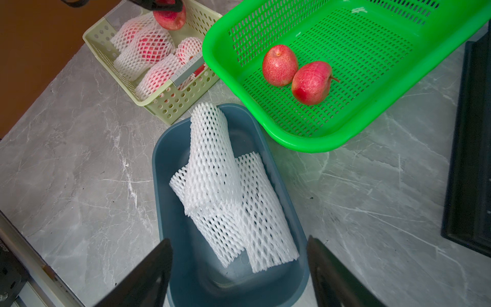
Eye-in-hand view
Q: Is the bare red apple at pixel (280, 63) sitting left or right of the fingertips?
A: Right.
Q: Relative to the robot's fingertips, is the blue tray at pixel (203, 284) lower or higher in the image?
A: Lower.
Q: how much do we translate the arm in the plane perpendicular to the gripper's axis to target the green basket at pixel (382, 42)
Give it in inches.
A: Right by 10.4 inches, then up by 4.4 inches.
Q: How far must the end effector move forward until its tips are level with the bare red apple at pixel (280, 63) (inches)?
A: Approximately 9.9 inches.
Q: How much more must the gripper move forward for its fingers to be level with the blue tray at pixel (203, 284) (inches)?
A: Approximately 3.0 inches.
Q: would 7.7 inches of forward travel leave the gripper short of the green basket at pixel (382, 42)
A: Yes.
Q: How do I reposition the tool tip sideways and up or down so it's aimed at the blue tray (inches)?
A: Left by 2.1 inches, then down by 7.0 inches.
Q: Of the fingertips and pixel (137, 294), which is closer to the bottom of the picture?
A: Pixel (137, 294).
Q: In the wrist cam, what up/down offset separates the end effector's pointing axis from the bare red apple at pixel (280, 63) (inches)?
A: Up by 3.2 inches.
